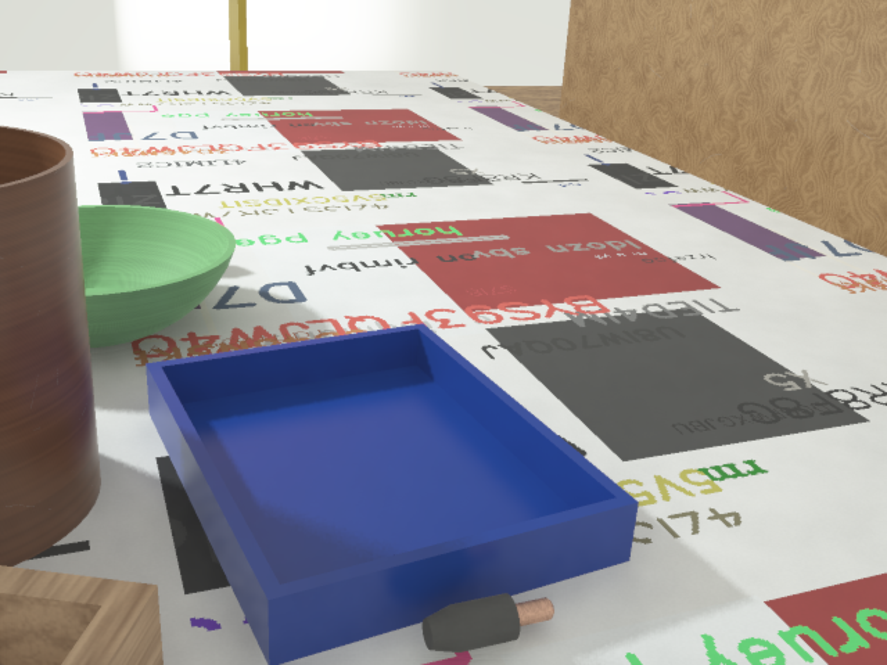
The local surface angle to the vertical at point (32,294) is 1 deg.
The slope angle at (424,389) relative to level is 0 deg.
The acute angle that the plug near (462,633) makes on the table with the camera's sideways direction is 21 deg.
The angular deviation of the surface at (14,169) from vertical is 1 deg.
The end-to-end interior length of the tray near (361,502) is 124 mm.
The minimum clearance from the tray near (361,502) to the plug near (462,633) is 5 mm.
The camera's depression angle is 23 deg.
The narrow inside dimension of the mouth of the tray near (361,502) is 95 mm.
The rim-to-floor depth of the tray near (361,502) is 15 mm.
